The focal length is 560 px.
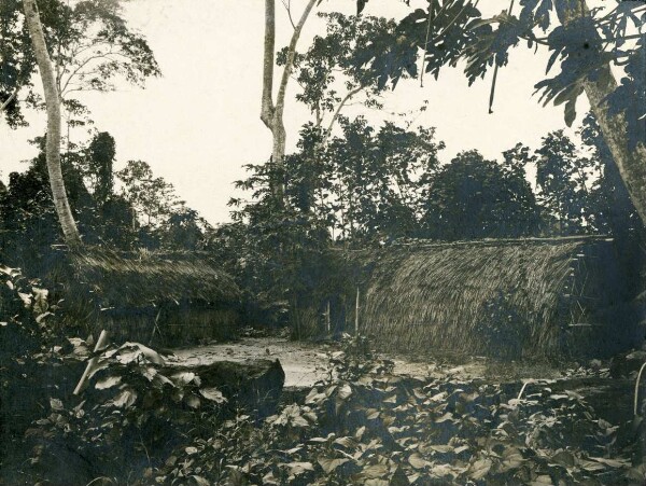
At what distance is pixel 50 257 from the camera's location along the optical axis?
7641 mm

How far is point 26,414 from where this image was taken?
123 inches

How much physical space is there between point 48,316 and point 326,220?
7836 millimetres

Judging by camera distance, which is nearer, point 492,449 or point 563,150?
point 492,449

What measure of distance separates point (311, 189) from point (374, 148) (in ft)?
8.31

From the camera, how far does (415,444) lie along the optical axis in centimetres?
241

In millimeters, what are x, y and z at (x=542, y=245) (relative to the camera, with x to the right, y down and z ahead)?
(3513, 35, 8914)

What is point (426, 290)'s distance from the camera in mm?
9242

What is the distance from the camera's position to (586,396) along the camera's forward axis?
2.49 meters

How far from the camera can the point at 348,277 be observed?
10117mm

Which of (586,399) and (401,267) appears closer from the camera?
(586,399)

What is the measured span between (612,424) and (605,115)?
155 cm

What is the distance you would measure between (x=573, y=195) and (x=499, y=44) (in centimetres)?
1075

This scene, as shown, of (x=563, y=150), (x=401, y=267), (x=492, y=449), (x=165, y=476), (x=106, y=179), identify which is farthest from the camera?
(x=106, y=179)

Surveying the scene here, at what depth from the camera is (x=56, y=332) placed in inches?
130

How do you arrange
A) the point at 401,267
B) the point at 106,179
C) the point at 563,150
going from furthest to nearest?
1. the point at 106,179
2. the point at 563,150
3. the point at 401,267

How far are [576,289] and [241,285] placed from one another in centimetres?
683

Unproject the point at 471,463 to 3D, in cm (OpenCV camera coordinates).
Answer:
(58, 86, 217)

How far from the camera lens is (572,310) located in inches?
320

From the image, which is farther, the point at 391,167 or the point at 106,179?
the point at 106,179

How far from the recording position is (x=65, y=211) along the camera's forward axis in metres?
10.6

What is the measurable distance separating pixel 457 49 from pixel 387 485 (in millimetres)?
2231

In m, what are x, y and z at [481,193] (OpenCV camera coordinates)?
(4.07, -1.27, 14.25)
